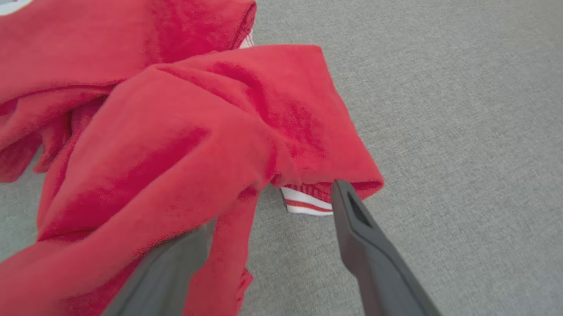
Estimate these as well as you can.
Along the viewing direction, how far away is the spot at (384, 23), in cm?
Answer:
~22.1 cm
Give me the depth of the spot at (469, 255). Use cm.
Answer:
~14.9 cm
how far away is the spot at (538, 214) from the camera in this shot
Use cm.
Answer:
~16.3 cm
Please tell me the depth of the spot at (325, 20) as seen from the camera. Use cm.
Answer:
~21.7 cm
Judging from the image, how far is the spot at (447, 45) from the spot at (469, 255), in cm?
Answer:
~15.3 cm
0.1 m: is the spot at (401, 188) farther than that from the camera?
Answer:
yes
